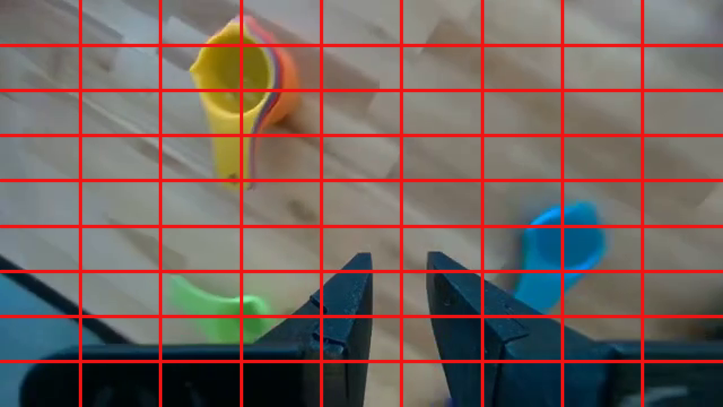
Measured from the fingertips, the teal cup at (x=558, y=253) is 269 millimetres away.
